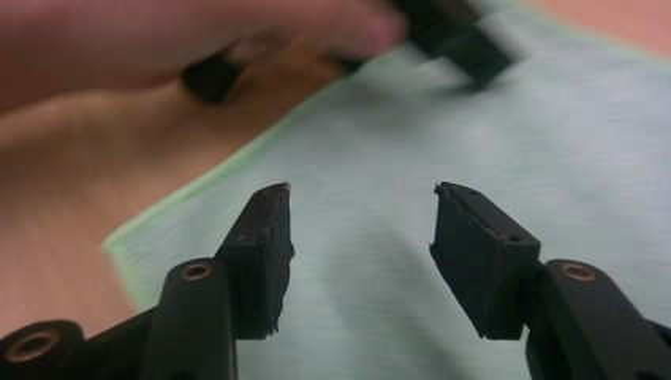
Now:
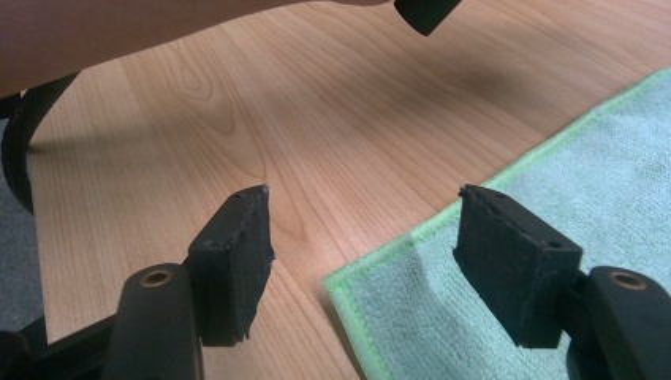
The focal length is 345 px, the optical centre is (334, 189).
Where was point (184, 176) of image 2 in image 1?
[15, 188]
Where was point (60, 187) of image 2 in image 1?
out of view
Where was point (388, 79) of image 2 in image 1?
hidden
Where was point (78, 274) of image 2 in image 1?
out of view
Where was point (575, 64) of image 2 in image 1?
hidden
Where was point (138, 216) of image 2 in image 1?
out of view
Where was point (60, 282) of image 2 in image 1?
out of view
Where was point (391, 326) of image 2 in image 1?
hidden
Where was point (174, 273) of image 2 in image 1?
on the gripper
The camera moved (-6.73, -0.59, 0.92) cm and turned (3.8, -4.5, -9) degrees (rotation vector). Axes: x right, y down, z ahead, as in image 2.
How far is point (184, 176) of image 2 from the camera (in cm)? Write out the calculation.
In image 1: (15, 188)
Lens distortion: small
With the camera's turn undone = (15, 188) rotated by (-3.8, 4.5, 9) degrees = (65, 166)
Disparity in x = 65 - 184 = -119 px
Pixels from centre = 65 - 334 = -269 px
Depth = (focal length * move right - pixels from centre * move ahead) / disparity = (345 * (-6.73) - (-269) * 0.92) / (-119) = (-2321.85 - (-247.48)) / (-119) = -2074.37 / (-119) = 17.4 cm
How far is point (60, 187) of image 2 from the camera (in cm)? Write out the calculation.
In image 1: out of view, so can't triangulate
Depth ~ 17.1 cm
